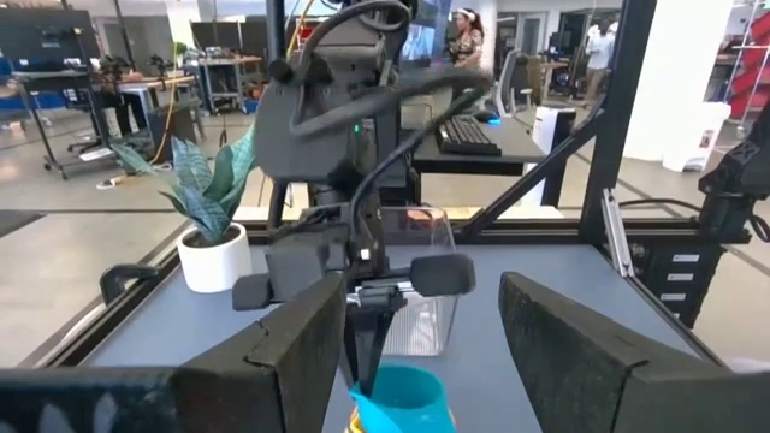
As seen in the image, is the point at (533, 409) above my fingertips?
No.
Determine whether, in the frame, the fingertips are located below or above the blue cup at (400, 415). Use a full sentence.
In the frame, the fingertips are above the blue cup at (400, 415).
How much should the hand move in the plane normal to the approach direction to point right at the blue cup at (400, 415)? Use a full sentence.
The alignment correction needed for the blue cup at (400, 415) in the gripper's own frame is 0.2 cm to the left and 16.7 cm down.
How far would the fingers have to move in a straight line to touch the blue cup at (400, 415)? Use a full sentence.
The separation between the fingertips and the blue cup at (400, 415) measures 20.2 cm.
